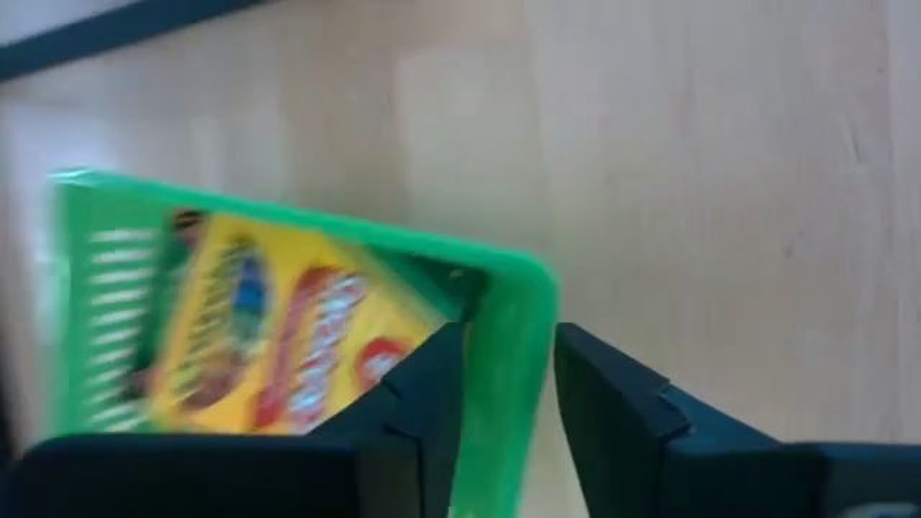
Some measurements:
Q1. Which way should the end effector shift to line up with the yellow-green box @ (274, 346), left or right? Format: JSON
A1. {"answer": "left"}

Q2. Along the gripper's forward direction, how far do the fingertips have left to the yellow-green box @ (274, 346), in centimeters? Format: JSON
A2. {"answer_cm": 3.0}

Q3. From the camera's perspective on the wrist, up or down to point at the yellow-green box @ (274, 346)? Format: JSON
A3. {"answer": "down"}

